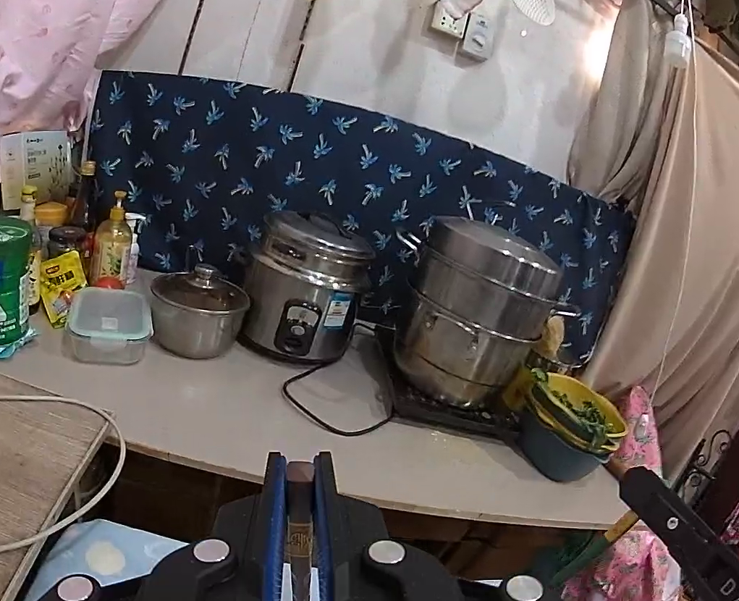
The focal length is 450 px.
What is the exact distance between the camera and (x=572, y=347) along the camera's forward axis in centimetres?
111.6

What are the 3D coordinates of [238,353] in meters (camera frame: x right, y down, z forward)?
(-0.255, 0.103, 0.839)

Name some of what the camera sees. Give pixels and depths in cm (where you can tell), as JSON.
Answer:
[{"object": "brown chopstick", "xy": [300, 574]}, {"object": "tabletop", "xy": [219, 411], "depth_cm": 65.0}]

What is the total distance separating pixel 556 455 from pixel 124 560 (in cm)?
75.0

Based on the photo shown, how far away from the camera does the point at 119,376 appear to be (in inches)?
24.74

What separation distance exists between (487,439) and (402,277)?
1.534ft

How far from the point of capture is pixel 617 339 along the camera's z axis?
1.10m

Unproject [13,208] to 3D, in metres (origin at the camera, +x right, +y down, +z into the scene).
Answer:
(-0.729, -0.220, 0.699)

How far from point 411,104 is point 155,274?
80.6 centimetres

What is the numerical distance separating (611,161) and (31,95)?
56.45 inches

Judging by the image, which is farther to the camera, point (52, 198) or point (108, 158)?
point (108, 158)

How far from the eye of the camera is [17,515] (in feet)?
0.99

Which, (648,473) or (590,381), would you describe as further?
(590,381)

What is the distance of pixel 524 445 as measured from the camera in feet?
2.78

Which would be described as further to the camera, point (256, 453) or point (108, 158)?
point (108, 158)

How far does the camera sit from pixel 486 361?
31.17 inches

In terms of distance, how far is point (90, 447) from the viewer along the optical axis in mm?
439

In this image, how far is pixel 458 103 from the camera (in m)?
1.11
